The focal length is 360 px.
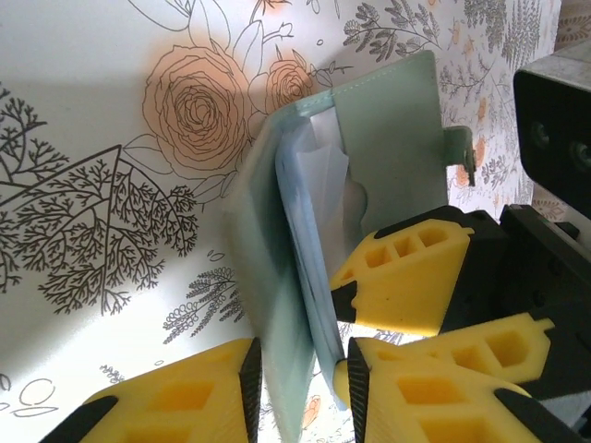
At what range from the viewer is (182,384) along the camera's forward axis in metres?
0.070

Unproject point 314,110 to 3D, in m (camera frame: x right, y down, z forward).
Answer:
(0.006, -0.044, 0.142)

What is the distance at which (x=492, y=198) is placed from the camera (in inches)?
15.74

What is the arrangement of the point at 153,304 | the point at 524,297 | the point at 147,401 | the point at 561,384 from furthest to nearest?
1. the point at 524,297
2. the point at 153,304
3. the point at 561,384
4. the point at 147,401

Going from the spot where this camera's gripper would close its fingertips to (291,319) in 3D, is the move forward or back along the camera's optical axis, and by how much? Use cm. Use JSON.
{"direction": "forward", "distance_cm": 4.0}

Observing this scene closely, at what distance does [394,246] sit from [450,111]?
0.541 feet

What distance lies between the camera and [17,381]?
89 mm

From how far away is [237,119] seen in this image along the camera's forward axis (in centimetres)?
12.6

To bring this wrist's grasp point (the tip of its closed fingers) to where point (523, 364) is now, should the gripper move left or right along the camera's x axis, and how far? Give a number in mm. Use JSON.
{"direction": "right", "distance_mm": 58}

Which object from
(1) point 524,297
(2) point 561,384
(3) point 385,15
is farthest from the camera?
(3) point 385,15

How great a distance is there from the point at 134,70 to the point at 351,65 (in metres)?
0.105

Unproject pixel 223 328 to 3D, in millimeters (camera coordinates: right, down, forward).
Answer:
(-29, 40, 137)

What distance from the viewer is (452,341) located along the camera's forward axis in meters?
0.107

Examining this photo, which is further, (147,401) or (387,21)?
(387,21)

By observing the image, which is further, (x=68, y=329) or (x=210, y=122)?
(x=210, y=122)

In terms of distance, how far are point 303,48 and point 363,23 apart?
0.153ft

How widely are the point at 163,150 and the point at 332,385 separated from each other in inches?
3.73

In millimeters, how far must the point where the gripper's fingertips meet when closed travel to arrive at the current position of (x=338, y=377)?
33

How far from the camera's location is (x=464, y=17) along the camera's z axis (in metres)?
0.258

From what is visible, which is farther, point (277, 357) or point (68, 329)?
point (277, 357)

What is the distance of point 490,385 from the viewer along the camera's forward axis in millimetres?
64

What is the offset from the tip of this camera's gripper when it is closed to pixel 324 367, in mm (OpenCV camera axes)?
(8, 19, 37)

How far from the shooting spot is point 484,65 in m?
0.307

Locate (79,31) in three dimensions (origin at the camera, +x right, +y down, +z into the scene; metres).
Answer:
(-0.053, -0.046, 0.087)

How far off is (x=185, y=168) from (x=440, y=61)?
0.205 m

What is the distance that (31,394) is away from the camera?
9.2 cm

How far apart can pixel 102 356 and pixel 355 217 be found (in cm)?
12.4
